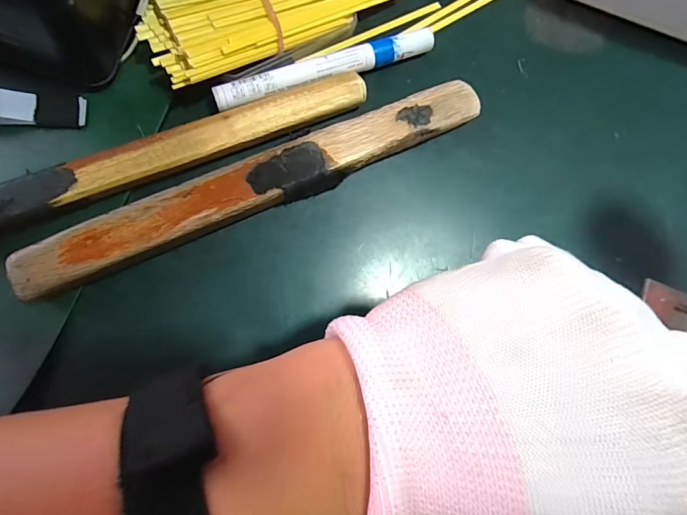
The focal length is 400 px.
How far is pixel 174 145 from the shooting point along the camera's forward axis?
21.6 centimetres

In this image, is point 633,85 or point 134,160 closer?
point 134,160

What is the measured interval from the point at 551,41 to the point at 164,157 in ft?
0.887

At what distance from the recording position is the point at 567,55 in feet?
0.953

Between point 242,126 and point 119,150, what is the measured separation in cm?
7.0

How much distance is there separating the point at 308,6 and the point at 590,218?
0.220 m

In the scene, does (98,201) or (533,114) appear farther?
(533,114)

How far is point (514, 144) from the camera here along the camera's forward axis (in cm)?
27.2

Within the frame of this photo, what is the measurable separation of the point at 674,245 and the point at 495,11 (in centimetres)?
19.4

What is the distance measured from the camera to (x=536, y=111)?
0.279 m

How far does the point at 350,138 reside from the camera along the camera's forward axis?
0.763 feet

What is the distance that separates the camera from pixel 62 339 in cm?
20.4

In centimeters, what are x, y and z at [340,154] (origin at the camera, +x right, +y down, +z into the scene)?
(-0.3, -5.9, 23.0)

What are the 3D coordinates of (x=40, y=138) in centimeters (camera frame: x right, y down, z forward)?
(-18.1, -7.1, 22.2)

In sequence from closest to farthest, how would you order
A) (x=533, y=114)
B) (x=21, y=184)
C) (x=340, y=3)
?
(x=21, y=184) < (x=340, y=3) < (x=533, y=114)

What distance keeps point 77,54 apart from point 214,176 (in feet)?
0.338

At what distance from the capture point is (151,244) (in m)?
0.203

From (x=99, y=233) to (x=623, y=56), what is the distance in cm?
35.4

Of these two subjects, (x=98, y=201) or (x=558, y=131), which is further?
(x=558, y=131)

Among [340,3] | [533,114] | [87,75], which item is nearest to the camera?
[87,75]

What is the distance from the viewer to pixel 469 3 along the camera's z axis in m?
0.284

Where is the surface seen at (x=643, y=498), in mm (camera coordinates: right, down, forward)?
(72, 59, 105)

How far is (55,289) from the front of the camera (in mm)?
197
